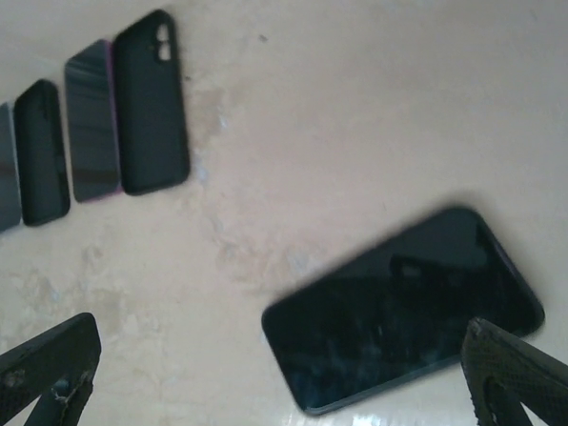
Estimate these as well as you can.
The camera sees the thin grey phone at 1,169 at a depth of 16.7 in.
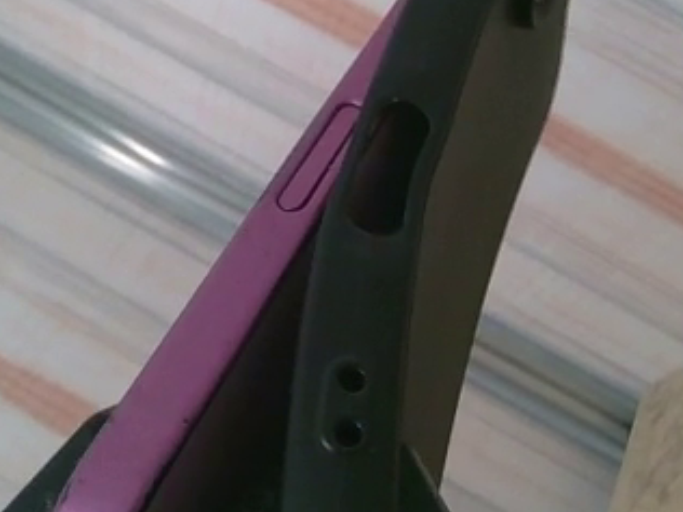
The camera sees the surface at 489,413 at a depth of 33.5 in.
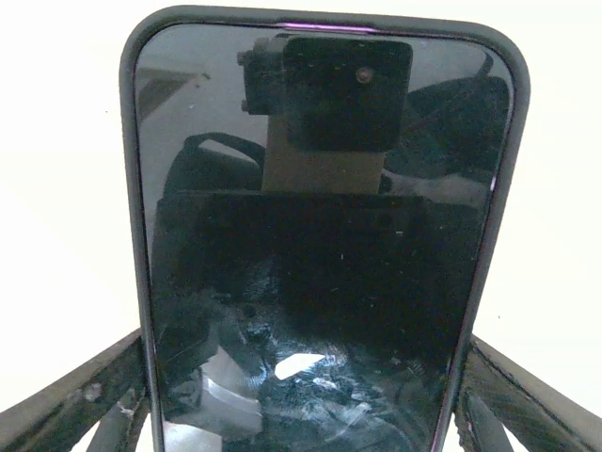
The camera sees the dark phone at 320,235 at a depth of 3.0 in.
